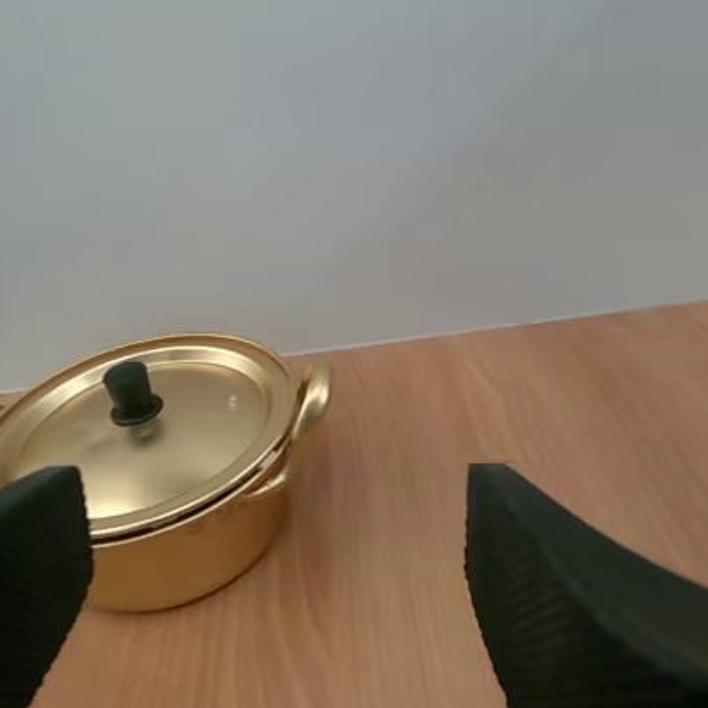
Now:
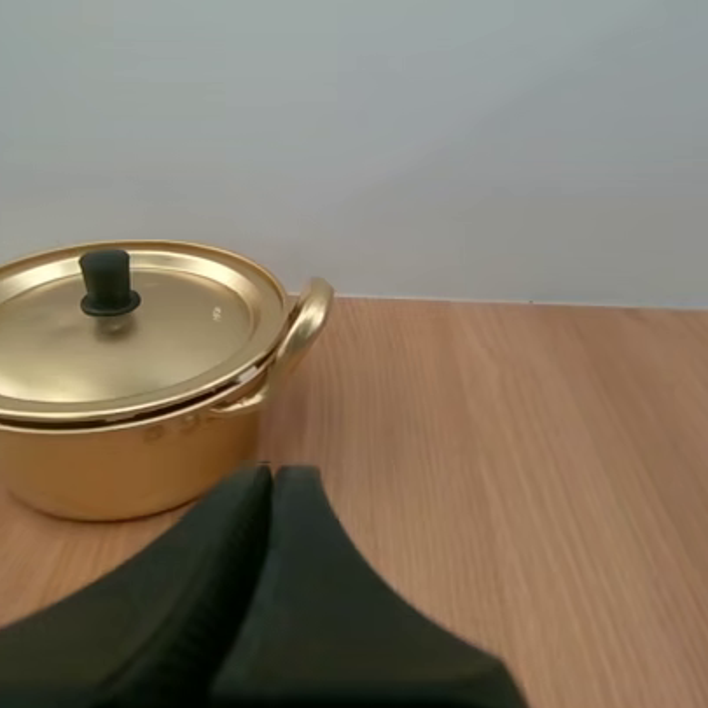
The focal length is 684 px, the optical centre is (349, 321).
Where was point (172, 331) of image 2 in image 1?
[196, 427]
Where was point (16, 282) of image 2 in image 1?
[48, 402]
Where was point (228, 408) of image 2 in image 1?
[256, 491]
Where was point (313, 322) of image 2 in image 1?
[320, 400]
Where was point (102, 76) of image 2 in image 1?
[93, 192]
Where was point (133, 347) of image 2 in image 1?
[165, 448]
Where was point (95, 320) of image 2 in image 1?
[126, 430]
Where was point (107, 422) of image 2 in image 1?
[154, 527]
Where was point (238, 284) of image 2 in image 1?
[246, 366]
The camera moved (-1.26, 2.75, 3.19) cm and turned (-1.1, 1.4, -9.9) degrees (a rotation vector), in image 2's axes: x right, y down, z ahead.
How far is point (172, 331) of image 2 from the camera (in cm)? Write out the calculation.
Same point in image 1: (196, 427)
Lens distortion: small
Corrected for the turn = (196, 427) rotated by (1.1, -1.4, 9.9) degrees = (164, 385)
Parallax in y = 385 - 331 = 54 px
Pixels from centre = 385 - 321 = 64 px
Depth = (focal length * move down - pixels from centre * move ahead) / parallax = (684 * 2.75 - 64 * 3.19) / 54 = (1881 - 204.16) / 54 = 1676.84 / 54 = 31.1 cm
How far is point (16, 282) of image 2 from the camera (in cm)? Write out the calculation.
Same point in image 1: (48, 402)
Lens distortion: small
Corrected for the turn = (48, 402) rotated by (1.1, -1.4, 9.9) degrees = (20, 335)
Parallax in y = 335 - 282 = 53 px
Pixels from centre = 335 - 321 = 14 px
Depth = (focal length * move down - pixels from centre * move ahead) / parallax = (684 * 2.75 - 14 * 3.19) / 53 = (1881 - 44.66) / 53 = 1836.34 / 53 = 34.6 cm
